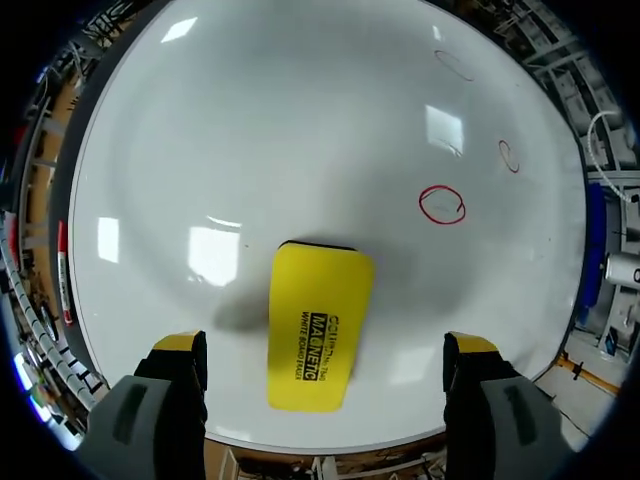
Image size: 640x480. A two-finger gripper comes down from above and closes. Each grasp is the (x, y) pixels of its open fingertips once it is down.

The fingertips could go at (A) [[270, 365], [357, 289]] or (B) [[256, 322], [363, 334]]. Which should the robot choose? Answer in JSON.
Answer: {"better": "B", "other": "too_narrow"}

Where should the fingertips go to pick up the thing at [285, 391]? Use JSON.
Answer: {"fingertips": [[253, 323], [366, 334]]}

